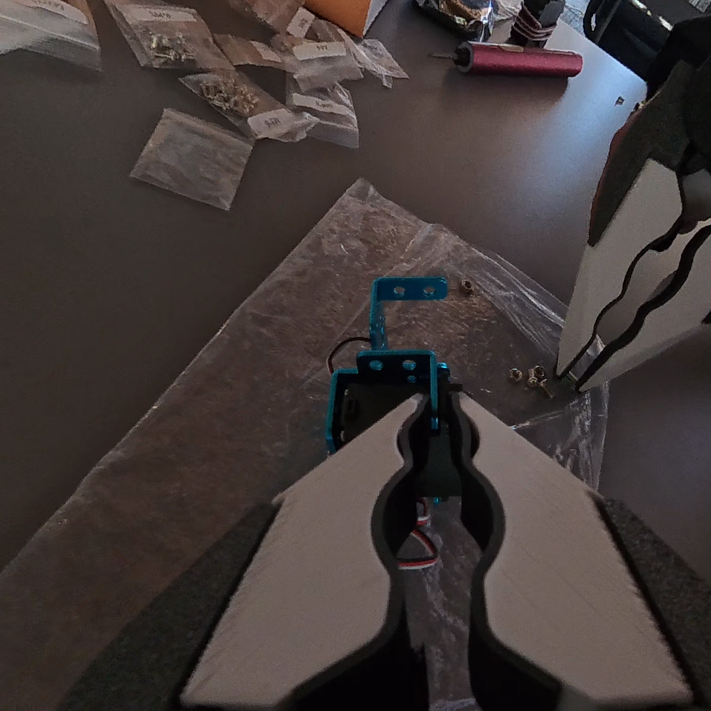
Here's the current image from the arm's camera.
**Question:** How much more distant than the surface at <87, 641> is the surface at <402, 294>? Give it in mm.
**Answer:** 42 mm.

**Question:** How far would I have to move to get from the red cylinder @ <518, 62> to the surface at <662, 533> in a straight line? Give it in mm.
**Answer:** 402 mm.

**Question:** Guess how far the red cylinder @ <518, 62> is from the lens. Give it in mm.
**Answer:** 466 mm.

**Question:** Please report the distance between the lens and the surface at <662, 533>. Give it in mm.
**Answer:** 220 mm.

